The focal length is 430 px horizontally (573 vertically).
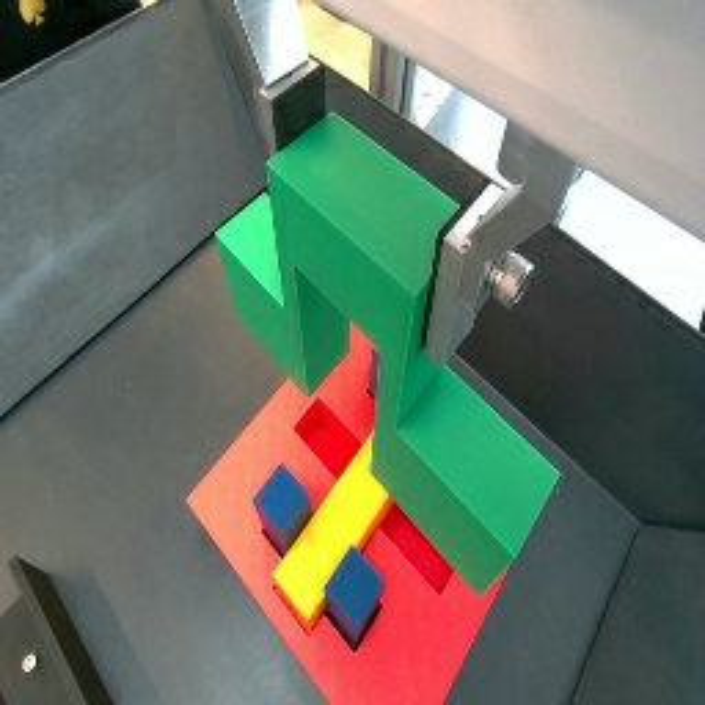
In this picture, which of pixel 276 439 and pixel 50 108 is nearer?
pixel 276 439

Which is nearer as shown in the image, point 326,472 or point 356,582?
point 356,582

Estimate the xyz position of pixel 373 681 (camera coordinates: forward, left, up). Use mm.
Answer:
(311, -21, -180)

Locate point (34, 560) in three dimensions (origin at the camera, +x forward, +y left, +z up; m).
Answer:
(0.395, 0.288, -0.145)

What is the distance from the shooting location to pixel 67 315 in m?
0.48

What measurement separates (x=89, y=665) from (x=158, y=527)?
9.5 centimetres

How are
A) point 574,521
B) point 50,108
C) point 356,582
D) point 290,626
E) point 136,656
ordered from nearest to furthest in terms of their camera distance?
point 356,582
point 290,626
point 136,656
point 574,521
point 50,108

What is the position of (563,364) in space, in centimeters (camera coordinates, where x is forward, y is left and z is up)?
(40.2, -20.6, -0.9)

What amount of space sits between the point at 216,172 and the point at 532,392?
43.6 cm

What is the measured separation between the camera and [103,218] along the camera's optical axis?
497 millimetres

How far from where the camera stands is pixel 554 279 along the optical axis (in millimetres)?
372

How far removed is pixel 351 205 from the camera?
0.13 meters

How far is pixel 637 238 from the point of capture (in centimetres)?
44.0

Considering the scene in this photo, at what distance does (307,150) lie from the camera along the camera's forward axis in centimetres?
14.5

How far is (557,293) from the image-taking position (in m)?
0.38

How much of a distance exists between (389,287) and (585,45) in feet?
0.23

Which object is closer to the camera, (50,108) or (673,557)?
(673,557)

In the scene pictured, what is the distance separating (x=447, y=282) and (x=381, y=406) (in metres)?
0.06

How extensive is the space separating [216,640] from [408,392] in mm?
310

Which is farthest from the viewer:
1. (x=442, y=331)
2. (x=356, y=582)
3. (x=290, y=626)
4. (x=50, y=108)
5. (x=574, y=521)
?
(x=50, y=108)

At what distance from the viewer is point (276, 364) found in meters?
0.48

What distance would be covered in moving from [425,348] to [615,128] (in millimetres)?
80

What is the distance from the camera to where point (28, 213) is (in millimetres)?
461
